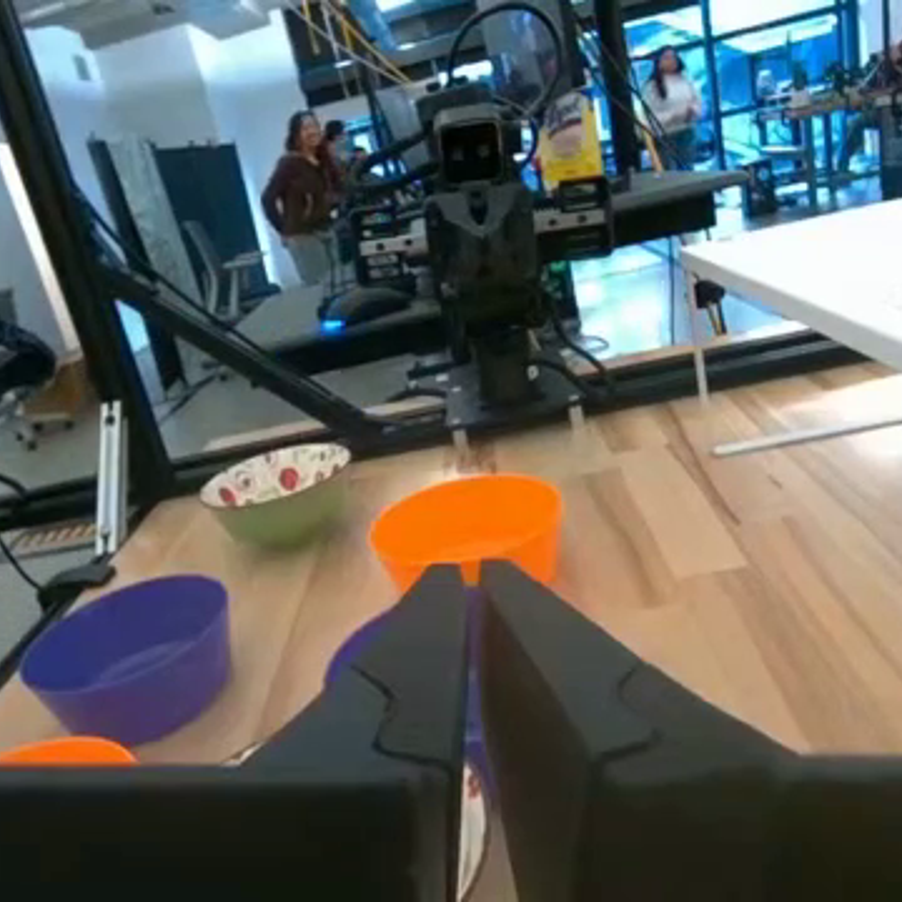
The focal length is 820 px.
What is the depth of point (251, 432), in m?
0.963
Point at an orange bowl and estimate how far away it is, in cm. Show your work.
Location: (482, 517)
Edges: (369, 536), (559, 526)
Apparent span = √((559 − 369)² + (536 − 526)²) = 190 px
Real span ≈ 11.9 cm
Depth = focal length × real span ÷ apparent span = 820 × 11.9 ÷ 190 = 51.4 cm
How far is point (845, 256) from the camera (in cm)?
42.3
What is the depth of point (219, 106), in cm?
435.9
